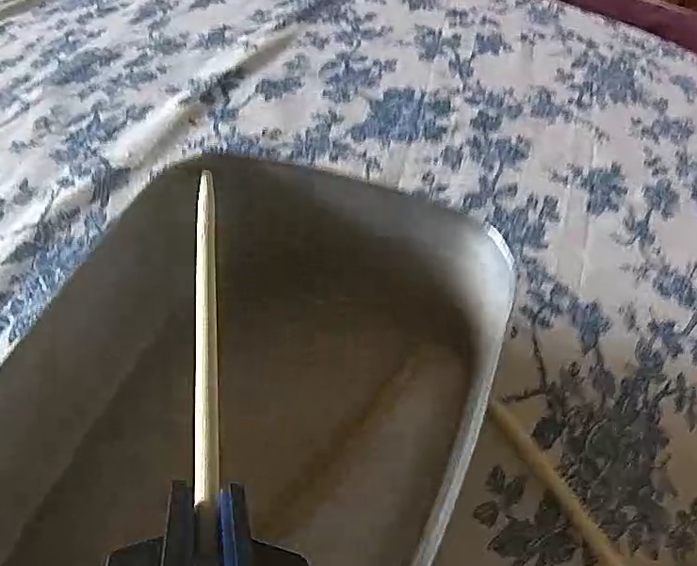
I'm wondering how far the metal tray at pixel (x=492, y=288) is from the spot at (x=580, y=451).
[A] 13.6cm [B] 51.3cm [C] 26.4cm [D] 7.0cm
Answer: D
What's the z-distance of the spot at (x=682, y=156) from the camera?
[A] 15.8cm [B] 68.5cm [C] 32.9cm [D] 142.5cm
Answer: C
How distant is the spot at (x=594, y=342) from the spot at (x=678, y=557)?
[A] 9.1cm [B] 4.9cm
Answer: A
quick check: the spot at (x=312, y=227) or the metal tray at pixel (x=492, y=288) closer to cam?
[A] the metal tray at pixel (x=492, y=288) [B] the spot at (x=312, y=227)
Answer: A
